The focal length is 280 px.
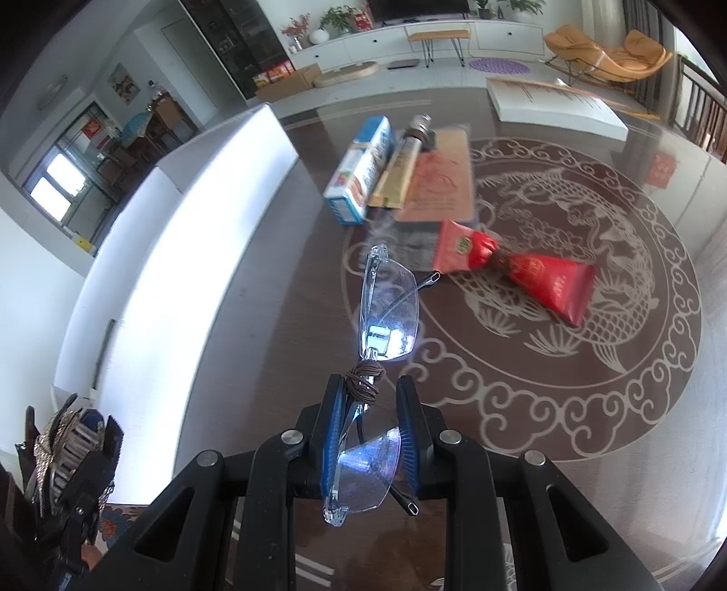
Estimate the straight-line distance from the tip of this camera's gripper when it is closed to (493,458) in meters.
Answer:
0.07

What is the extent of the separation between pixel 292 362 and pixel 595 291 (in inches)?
9.40

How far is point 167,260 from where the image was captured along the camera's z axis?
0.20 metres

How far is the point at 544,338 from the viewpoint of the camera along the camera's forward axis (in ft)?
0.52

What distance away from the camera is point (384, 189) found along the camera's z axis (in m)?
0.24

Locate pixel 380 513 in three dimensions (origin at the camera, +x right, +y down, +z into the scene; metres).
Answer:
(0.008, 0.126, 0.143)

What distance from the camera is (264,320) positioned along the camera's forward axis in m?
0.23

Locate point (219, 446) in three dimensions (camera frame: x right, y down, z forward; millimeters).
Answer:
(-126, 114, 195)

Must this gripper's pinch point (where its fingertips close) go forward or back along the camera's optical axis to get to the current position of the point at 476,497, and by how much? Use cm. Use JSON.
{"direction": "back", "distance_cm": 7.8}

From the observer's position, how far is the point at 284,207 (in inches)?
11.71

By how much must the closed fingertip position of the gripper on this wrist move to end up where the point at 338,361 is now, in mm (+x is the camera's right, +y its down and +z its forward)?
(-22, -2, 68)

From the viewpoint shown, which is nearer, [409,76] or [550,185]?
[550,185]

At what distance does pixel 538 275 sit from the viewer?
15.5 cm

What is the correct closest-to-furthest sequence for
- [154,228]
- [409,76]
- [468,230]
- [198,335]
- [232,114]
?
[468,230] → [198,335] → [154,228] → [409,76] → [232,114]

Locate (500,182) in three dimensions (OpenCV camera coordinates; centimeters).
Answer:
(12.6, -12.2, 22.3)

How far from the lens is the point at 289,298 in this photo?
0.24 metres

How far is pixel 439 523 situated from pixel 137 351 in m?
0.27

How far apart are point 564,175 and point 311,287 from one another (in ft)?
0.90

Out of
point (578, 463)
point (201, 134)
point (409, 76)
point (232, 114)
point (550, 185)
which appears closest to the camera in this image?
point (578, 463)

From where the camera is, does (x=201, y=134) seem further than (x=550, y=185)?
Yes

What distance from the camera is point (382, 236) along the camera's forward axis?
233mm

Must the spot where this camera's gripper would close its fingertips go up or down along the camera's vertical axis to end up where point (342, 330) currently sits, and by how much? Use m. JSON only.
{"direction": "up", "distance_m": 0.023}

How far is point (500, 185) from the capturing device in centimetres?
22.2

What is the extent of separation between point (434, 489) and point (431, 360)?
0.392ft

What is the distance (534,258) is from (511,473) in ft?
0.46

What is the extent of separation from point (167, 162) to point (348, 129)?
1.121 ft
